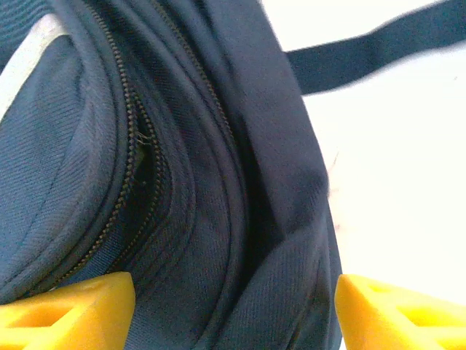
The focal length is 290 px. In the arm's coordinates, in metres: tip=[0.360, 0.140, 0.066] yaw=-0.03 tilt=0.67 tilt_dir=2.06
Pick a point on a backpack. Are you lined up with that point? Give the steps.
Backpack: at (182, 182)
Going straight down, the gripper lands at: (237, 283)
Error right in the picture ~ -0.014 m
Error up in the picture ~ 0.033 m
Picture right, in the arm's axes = (cos(yaw), sin(yaw)) = (cos(-0.03), sin(-0.03)) = (1.000, -0.030)
Picture up, in the arm's axes = (-sin(yaw), cos(yaw)) = (0.030, 1.000)
Move = error right * picture right + error up * picture up = -0.014 * (1.000, -0.030) + 0.033 * (0.030, 1.000) = (-0.013, 0.033) m
New position = tip + move = (0.360, 0.140) + (-0.013, 0.033) = (0.347, 0.173) m
Length of the move = sqrt((-0.013)**2 + 0.033**2) = 0.035 m
Lined up (within 0.02 m)? 0.035 >= 0.02, so no
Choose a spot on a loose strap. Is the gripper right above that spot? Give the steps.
Loose strap: at (378, 44)
Going straight down, the gripper lands at: (237, 283)
Error right in the picture ~ 0.052 m
Error up in the picture ~ 0.099 m
Picture right, in the arm's axes = (cos(yaw), sin(yaw)) = (cos(-0.03), sin(-0.03)) = (1.000, -0.030)
Picture up, in the arm's axes = (-sin(yaw), cos(yaw)) = (0.030, 1.000)
Move = error right * picture right + error up * picture up = 0.052 * (1.000, -0.030) + 0.099 * (0.030, 1.000) = (0.055, 0.097) m
New position = tip + move = (0.360, 0.140) + (0.055, 0.097) = (0.415, 0.237) m
Length of the move = sqrt(0.055**2 + 0.097**2) = 0.112 m
Lined up (within 0.02 m)? 0.112 >= 0.02, so no
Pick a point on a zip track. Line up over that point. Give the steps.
Zip track: at (131, 146)
Going straight down, the gripper lands at: (237, 283)
Error right in the picture ~ -0.021 m
Error up in the picture ~ 0.042 m
Picture right, in the arm's axes = (cos(yaw), sin(yaw)) = (cos(-0.03), sin(-0.03)) = (1.000, -0.030)
Picture up, in the arm's axes = (-sin(yaw), cos(yaw)) = (0.030, 1.000)
Move = error right * picture right + error up * picture up = -0.021 * (1.000, -0.030) + 0.042 * (0.030, 1.000) = (-0.020, 0.043) m
New position = tip + move = (0.360, 0.140) + (-0.020, 0.043) = (0.340, 0.183) m
Length of the move = sqrt((-0.020)**2 + 0.043**2) = 0.047 m
Lined up already (within 0.02 m)? 0.047 >= 0.02, so no
